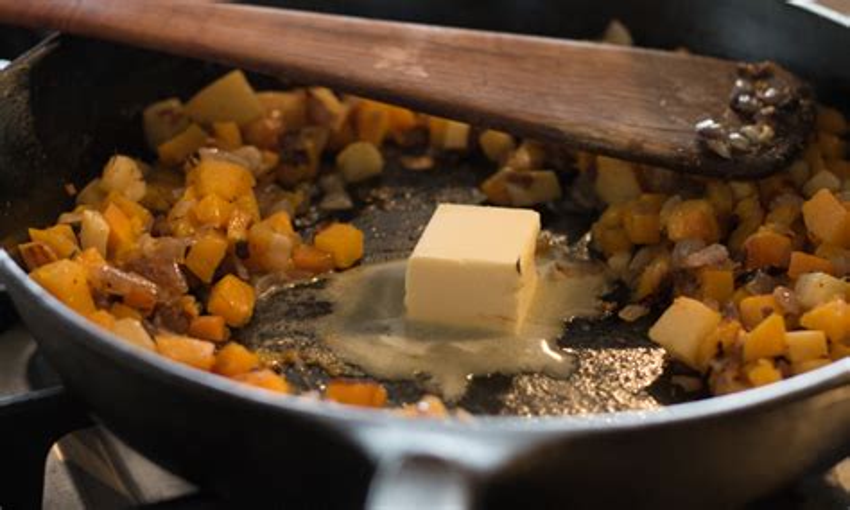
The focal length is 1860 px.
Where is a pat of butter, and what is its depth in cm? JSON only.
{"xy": [474, 268], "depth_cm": 50.9}
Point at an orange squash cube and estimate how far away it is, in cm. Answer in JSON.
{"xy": [67, 284], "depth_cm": 49.7}
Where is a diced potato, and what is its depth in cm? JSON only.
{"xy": [225, 101], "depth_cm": 60.3}
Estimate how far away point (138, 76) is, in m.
0.596
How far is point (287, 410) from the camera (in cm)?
40.4
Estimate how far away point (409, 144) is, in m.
0.625
